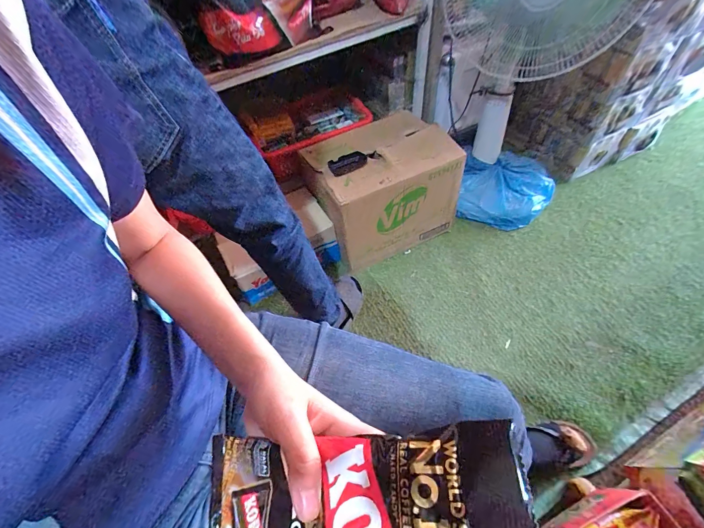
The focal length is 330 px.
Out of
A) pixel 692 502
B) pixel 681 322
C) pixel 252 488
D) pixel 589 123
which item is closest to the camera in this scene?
pixel 252 488

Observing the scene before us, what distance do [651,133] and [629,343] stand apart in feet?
3.01

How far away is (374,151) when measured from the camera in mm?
966

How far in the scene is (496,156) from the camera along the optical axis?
1295 mm

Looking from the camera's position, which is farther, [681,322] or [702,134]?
[702,134]

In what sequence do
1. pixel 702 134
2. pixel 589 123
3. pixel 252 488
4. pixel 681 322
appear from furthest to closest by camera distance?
pixel 702 134 → pixel 589 123 → pixel 681 322 → pixel 252 488

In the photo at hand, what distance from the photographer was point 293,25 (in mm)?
709

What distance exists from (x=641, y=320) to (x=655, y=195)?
1.844ft

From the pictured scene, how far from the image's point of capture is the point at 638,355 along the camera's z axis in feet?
2.88

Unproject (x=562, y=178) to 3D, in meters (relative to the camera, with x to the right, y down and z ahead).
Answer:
(0.828, -0.334, 1.291)

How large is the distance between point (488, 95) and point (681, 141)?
96.1 cm

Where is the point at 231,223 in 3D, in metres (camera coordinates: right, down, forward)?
(-0.204, -0.068, 0.554)

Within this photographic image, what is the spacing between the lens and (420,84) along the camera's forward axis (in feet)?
3.60

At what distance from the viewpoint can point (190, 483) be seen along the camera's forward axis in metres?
0.29

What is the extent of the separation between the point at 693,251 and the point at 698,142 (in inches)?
24.00

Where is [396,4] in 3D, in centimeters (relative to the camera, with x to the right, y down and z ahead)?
(11.4, -66.3, 84.0)

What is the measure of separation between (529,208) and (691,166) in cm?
72.3

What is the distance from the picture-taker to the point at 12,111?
14.7 cm

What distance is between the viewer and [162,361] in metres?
0.29

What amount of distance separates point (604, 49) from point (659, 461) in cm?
94.0

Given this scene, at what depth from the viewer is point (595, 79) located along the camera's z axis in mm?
958

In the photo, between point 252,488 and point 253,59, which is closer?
point 252,488

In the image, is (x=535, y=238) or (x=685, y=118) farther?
(x=685, y=118)
